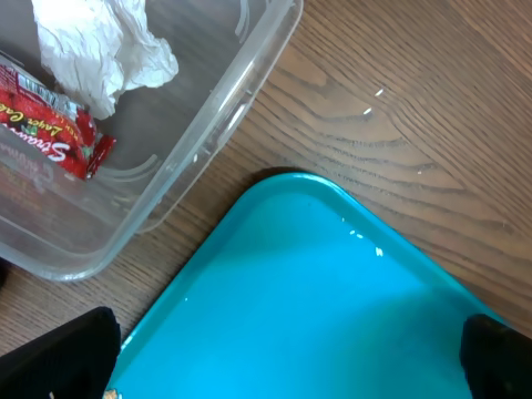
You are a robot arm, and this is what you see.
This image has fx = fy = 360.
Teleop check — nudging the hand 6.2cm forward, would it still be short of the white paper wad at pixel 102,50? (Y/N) Y
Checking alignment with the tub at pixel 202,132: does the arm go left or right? left
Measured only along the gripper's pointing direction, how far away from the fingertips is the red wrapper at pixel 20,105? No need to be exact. 0.12m
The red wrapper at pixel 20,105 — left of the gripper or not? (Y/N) Y
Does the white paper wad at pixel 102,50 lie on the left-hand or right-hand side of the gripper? left
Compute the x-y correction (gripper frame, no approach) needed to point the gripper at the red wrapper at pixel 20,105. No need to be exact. 0.14m left / 0.03m up
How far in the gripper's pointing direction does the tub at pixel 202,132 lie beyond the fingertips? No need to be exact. 0.06m
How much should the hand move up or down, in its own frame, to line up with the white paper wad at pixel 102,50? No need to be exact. 0.06m up
